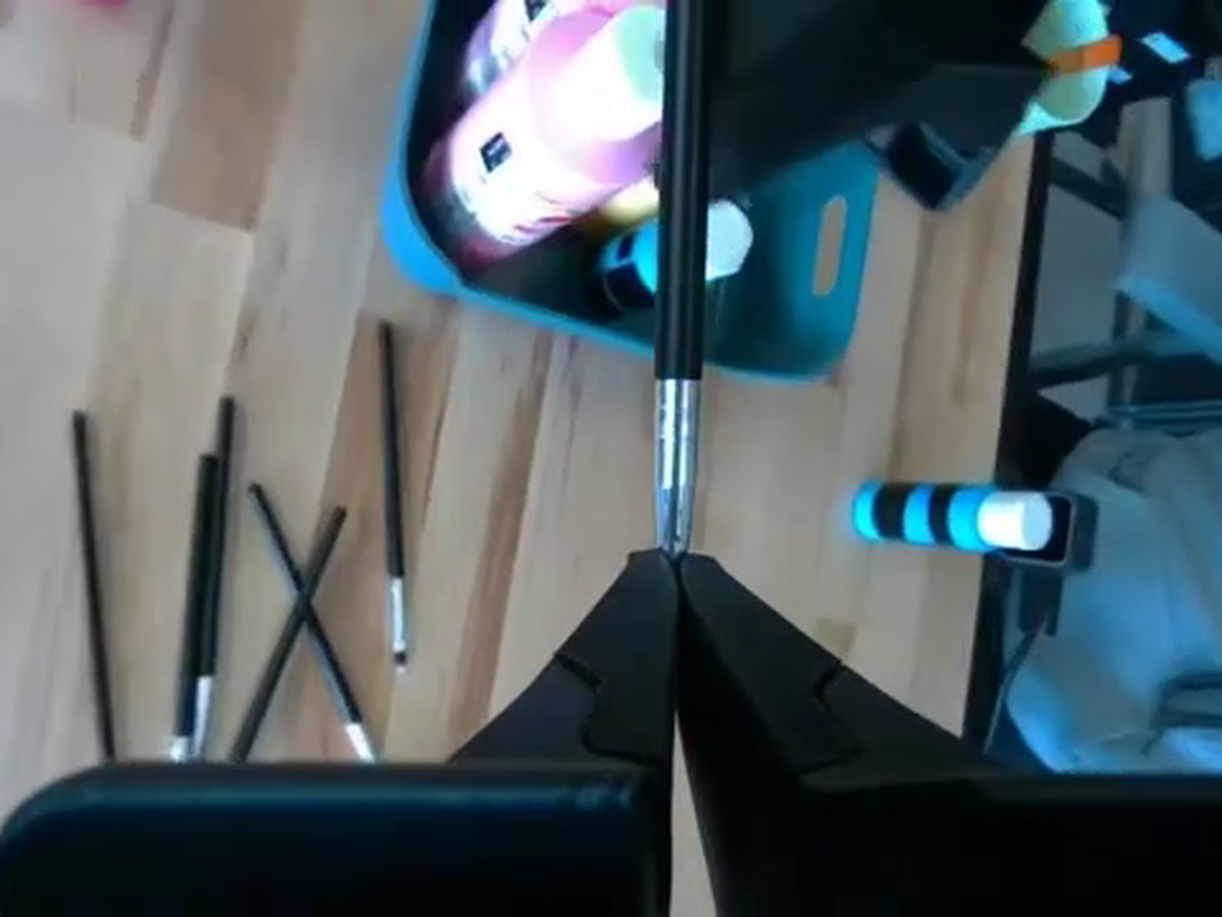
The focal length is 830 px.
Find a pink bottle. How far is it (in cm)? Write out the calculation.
Position in the image: (551, 143)
Opposite edges: (515, 68), (599, 205)
Size in the image = √((599 - 515)² + (205 - 68)²) = 161 px
True size ≈ 4.4 cm
Distance from the camera = focal length × true size / size in the image = 830 × 4.4 / 161 = 22.7 cm
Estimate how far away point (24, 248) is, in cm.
28.2
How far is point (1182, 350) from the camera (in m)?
0.831
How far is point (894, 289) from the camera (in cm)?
48.2
